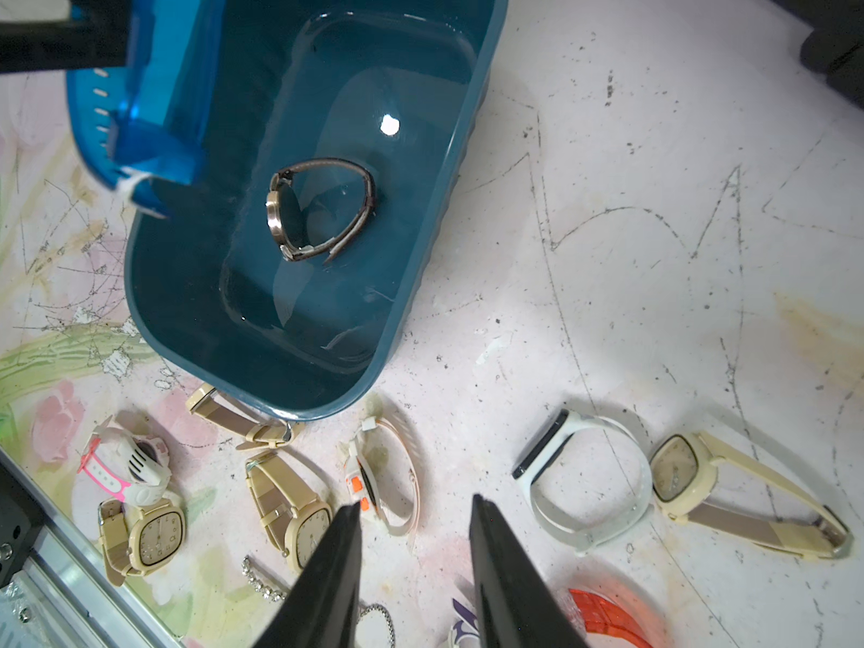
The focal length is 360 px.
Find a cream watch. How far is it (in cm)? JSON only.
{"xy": [142, 532], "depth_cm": 24.4}
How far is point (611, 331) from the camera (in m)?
0.20
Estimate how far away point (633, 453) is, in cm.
20.1
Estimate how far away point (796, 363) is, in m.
0.18
